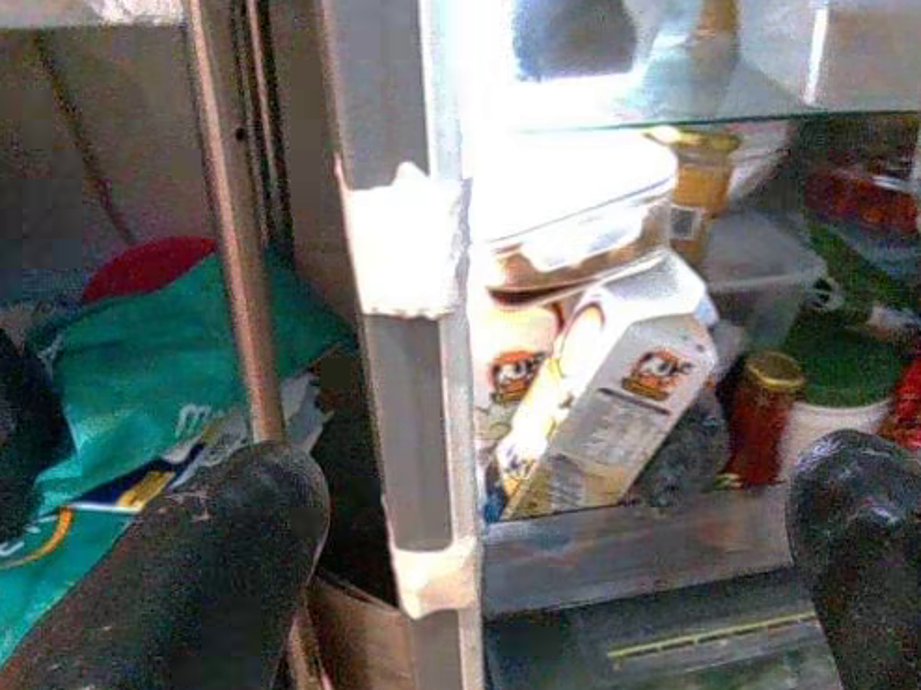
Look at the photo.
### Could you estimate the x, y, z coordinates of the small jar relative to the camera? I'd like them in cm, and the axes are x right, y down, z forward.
(17.1, -3.9, 49.3)

